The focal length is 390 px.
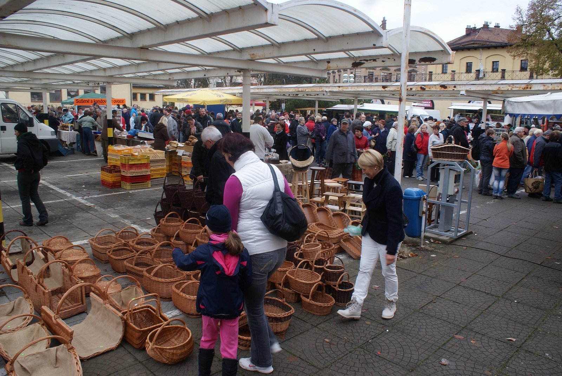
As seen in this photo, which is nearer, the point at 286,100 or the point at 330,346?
the point at 330,346

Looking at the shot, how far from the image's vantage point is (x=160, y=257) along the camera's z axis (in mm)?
5164

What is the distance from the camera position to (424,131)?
12.2 meters

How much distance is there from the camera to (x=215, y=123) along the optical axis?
7551 mm

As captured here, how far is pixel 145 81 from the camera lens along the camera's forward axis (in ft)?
52.8

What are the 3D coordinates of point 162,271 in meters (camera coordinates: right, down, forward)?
(-1.40, 0.99, 4.68)

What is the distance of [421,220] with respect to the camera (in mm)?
6230

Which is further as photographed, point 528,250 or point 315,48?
point 315,48

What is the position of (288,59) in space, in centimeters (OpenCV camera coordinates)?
(21, -361, 1107)

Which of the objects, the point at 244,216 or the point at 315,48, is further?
the point at 315,48

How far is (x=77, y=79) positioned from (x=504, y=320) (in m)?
16.4

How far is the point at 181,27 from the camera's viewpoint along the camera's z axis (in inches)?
301

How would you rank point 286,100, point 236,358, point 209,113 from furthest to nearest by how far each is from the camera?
point 286,100, point 209,113, point 236,358

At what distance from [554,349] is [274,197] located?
3013mm

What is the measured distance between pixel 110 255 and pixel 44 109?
19760mm

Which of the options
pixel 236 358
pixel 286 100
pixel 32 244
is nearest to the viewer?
pixel 236 358

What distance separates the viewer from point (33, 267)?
15.8ft

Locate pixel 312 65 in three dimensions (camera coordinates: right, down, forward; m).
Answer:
(0.89, -3.43, 11.02)

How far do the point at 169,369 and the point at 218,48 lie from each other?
854 cm

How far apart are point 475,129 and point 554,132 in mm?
6668

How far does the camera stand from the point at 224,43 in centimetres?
948

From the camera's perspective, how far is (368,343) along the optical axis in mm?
3645

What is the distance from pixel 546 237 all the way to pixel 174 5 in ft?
25.5
